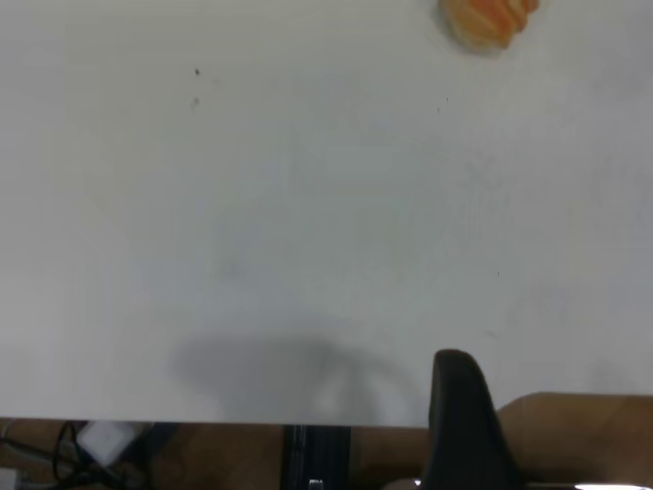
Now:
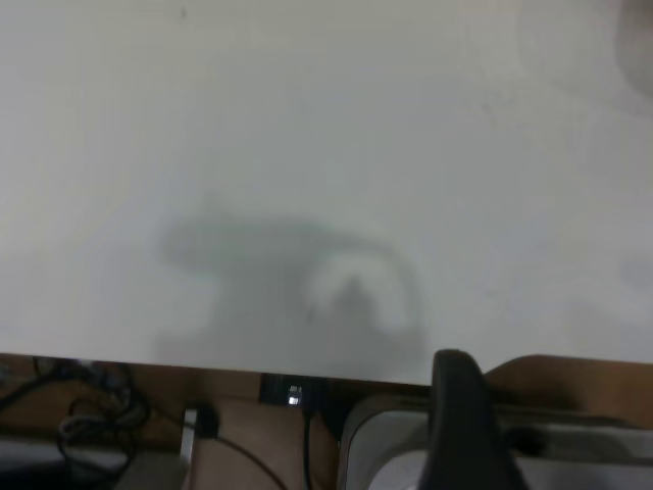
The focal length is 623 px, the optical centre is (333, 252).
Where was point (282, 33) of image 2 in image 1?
[283, 117]
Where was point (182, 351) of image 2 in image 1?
[204, 407]
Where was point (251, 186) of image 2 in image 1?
[262, 250]
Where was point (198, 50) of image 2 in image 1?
[211, 136]
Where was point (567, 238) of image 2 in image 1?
[555, 280]
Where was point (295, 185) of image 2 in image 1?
[302, 246]
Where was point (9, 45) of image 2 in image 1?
[47, 142]
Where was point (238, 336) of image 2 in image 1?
[256, 389]
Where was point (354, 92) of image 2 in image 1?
[349, 163]
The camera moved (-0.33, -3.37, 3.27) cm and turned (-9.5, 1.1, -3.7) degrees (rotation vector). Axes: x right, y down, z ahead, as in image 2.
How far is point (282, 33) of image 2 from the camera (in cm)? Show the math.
Match in image 1: (283, 117)
Lens distortion: small
With the camera's turn undone = (283, 117) rotated by (9.5, -1.1, 3.7) degrees = (281, 0)
Disparity in y = 0 - 33 = -33 px
Pixels from centre = 0 - 252 = -252 px
Depth = (focal length * move down - pixels from centre * move ahead) / disparity = (623 * (-3.37) - (-252) * 3.27) / (-33) = (-2099.51 - (-824.04)) / (-33) = -1275.47 / (-33) = 38.7 cm
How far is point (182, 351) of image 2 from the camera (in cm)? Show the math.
Match in image 1: (204, 407)
Lens distortion: small
With the camera's turn undone = (204, 407) rotated by (9.5, -1.1, 3.7) degrees = (189, 292)
Disparity in y = 292 - 351 = -59 px
Pixels from centre = 292 - 252 = 40 px
Depth = (focal length * move down - pixels from centre * move ahead) / disparity = (623 * (-3.37) - 40 * 3.27) / (-59) = (-2099.51 - 130.8) / (-59) = -2230.31 / (-59) = 37.8 cm
